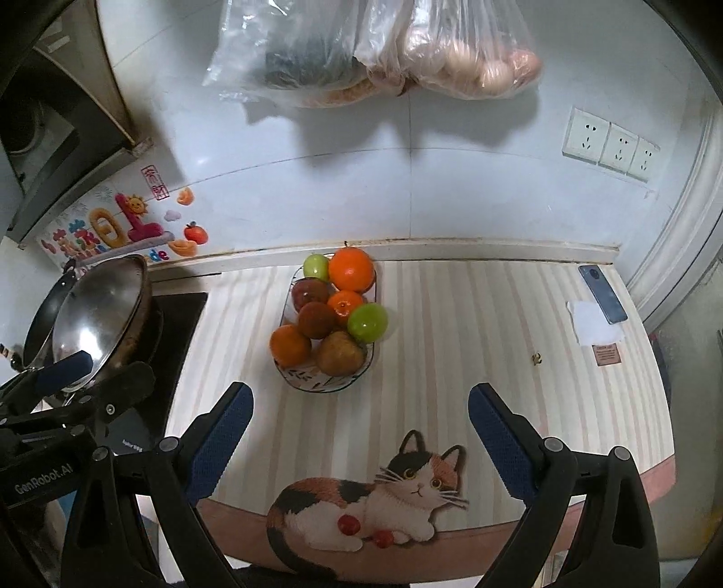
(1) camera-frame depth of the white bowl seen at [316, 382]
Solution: 39.6 cm
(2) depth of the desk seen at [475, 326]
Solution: 44.0 cm
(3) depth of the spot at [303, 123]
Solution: 32.9 cm
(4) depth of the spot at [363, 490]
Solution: 31.3 cm
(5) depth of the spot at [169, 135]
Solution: 31.4 cm
